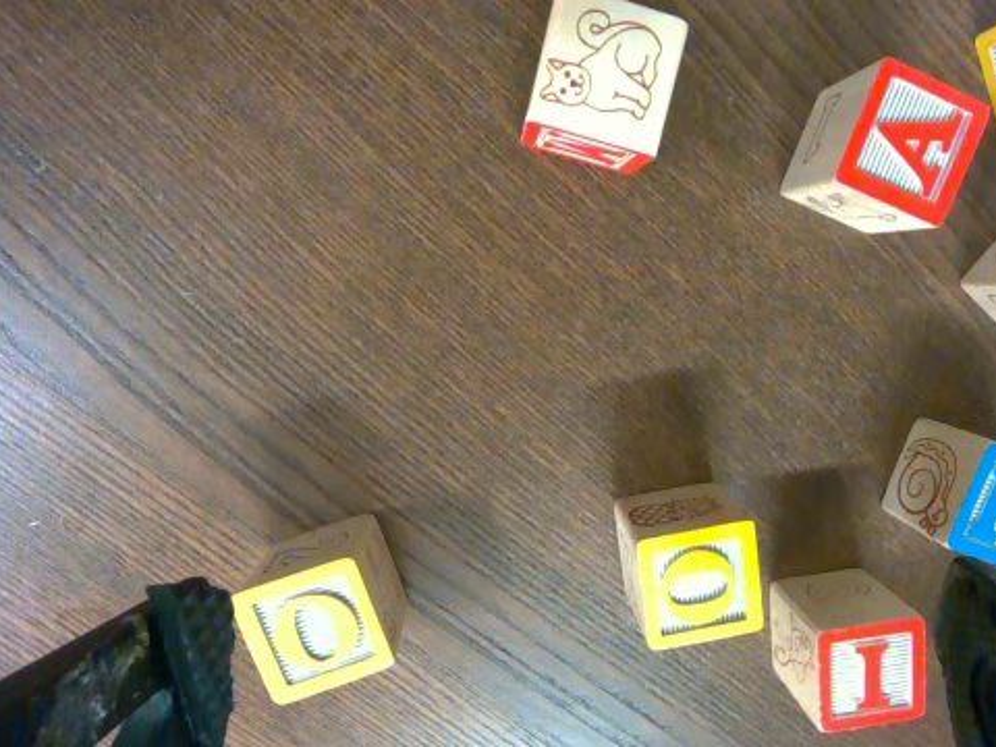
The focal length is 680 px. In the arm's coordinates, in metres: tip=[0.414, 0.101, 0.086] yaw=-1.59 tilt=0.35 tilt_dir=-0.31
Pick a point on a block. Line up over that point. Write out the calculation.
Block: at (320, 602)
Spot straight below the gripper: (522, 454)
Offset right in the image: about -0.048 m
Offset up in the image: about -0.027 m
Image right, in the arm's axes = (cos(yaw), sin(yaw)) = (cos(-1.59), sin(-1.59)) = (-0.019, -1.000)
Image up, in the arm's axes = (-sin(yaw), cos(yaw)) = (1.000, -0.019)
Move = offset right * image right + offset up * image up = -0.048 * (-0.019, -1.000) + (-0.027) * (1.000, -0.019) = (-0.026, 0.049) m
Target = tip + move = (0.414, 0.101) + (-0.026, 0.049) = (0.388, 0.150) m
Length of the move = sqrt((-0.026)^2 + 0.049^2) = 0.055 m
Lined up before moving (within 0.02 m)? 0.055 >= 0.02, so no
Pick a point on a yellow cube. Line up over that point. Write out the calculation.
Yellow cube: at (689, 550)
Spot straight below the gripper: (522, 454)
Offset right in the image: about 0.039 m
Offset up in the image: about -0.017 m
Image right, in the arm's axes = (cos(yaw), sin(yaw)) = (cos(-1.59), sin(-1.59)) = (-0.019, -1.000)
Image up, in the arm's axes = (-sin(yaw), cos(yaw)) = (1.000, -0.019)
Move = offset right * image right + offset up * image up = 0.039 * (-0.019, -1.000) + (-0.017) * (1.000, -0.019) = (-0.018, -0.039) m
Target = tip + move = (0.414, 0.101) + (-0.018, -0.039) = (0.396, 0.062) m
Length of the move = sqrt((-0.018)^2 + (-0.039)^2) = 0.043 m
Lined up before moving (within 0.02 m)? 0.043 >= 0.02, so no
